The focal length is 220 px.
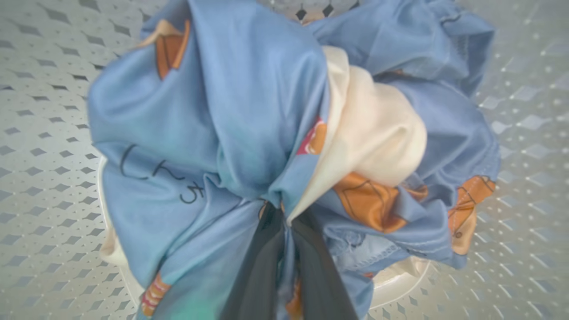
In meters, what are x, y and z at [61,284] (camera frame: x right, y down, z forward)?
(-0.136, 0.080, 0.124)

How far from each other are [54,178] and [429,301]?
0.257 meters

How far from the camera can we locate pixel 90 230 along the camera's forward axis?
14.7 cm

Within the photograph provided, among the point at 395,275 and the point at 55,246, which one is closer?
the point at 55,246

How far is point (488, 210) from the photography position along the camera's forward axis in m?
0.114

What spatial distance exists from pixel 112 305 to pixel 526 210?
257 millimetres

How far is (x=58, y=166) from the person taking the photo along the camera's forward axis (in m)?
0.123

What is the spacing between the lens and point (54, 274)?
12.1 cm

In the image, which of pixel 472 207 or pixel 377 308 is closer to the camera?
pixel 472 207

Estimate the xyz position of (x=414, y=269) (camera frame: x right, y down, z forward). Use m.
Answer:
(0.097, 0.086, 0.158)

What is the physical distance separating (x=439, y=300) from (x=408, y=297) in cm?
2.0

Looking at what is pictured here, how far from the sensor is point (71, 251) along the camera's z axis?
0.134 metres

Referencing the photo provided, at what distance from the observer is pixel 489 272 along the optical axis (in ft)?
0.386

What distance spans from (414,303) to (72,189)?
0.818 ft

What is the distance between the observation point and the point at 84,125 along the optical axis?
0.387 feet

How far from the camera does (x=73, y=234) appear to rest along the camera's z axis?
13.7 centimetres

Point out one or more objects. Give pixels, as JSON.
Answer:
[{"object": "clothes", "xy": [249, 110]}]
